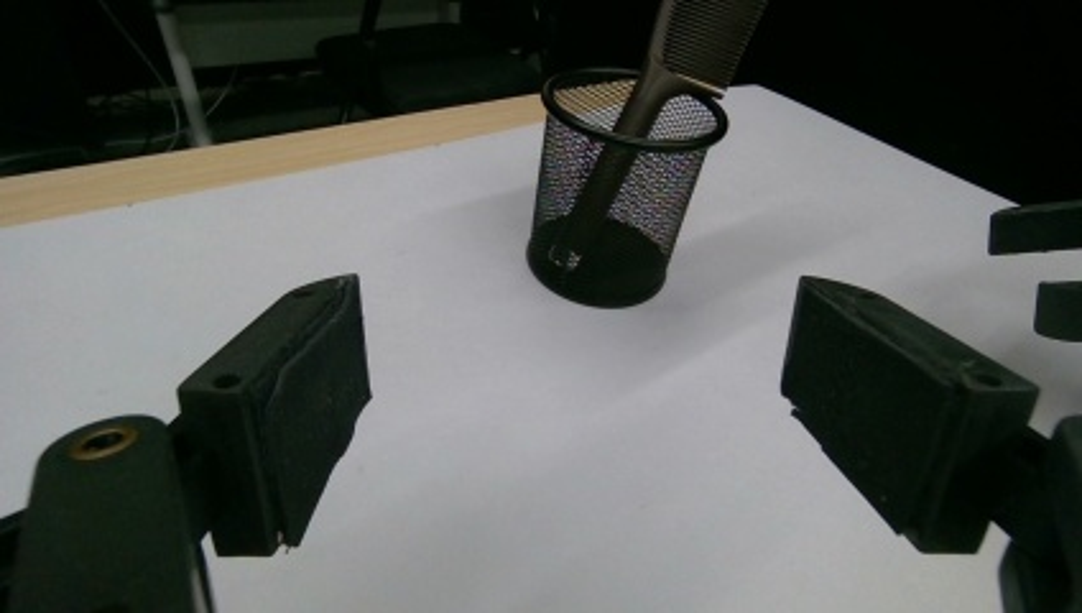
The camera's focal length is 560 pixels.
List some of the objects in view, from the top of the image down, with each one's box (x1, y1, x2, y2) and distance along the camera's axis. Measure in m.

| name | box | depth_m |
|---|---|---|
| black chair | [316, 0, 541, 120] | 1.194 |
| black comb | [549, 0, 766, 271] | 0.279 |
| black chair | [737, 0, 1082, 204] | 0.660 |
| black mesh pen holder | [528, 69, 727, 306] | 0.265 |

